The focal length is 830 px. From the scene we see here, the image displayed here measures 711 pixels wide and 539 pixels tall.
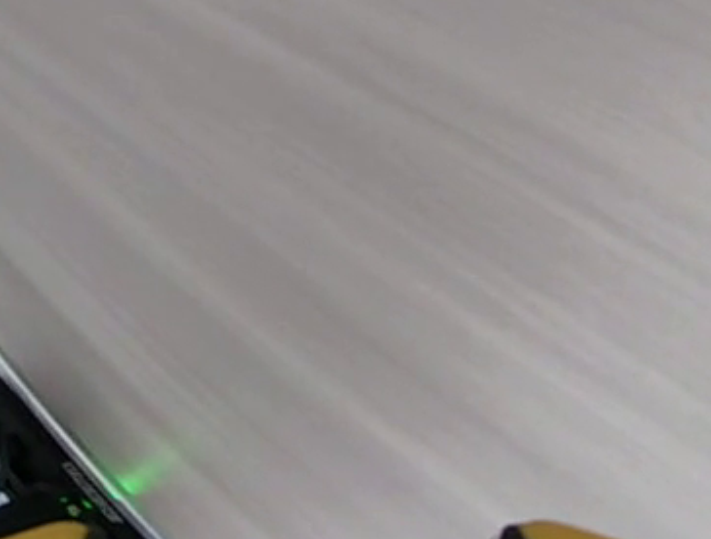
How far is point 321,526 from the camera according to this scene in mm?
290

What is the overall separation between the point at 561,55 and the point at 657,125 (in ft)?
0.10

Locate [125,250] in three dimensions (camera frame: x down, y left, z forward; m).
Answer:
(-0.006, 0.091, 0.321)

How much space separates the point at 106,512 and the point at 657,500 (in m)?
0.26

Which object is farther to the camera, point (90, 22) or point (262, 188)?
point (90, 22)

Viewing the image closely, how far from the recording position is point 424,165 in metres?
0.23

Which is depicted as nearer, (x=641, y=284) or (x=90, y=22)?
(x=641, y=284)

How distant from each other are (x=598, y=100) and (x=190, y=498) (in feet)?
0.77

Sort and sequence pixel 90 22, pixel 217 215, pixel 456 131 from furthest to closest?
pixel 90 22 → pixel 217 215 → pixel 456 131

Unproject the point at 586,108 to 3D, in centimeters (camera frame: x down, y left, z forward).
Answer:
(-3.9, -5.8, 19.9)

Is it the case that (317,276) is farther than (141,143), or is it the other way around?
(141,143)

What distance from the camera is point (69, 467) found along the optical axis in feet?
1.25

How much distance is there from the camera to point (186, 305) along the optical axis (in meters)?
0.31

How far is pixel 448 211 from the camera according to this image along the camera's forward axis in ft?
0.76

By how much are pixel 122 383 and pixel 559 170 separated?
217 mm

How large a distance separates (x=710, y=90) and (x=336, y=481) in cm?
17.6

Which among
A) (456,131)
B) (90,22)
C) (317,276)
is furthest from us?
(90,22)

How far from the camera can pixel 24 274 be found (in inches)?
14.83

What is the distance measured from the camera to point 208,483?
0.32m

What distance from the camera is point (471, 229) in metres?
0.23

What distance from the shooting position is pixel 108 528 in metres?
0.36

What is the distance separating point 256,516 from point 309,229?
12.2 cm

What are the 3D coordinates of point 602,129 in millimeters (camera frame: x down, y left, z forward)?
(-33, -62, 198)
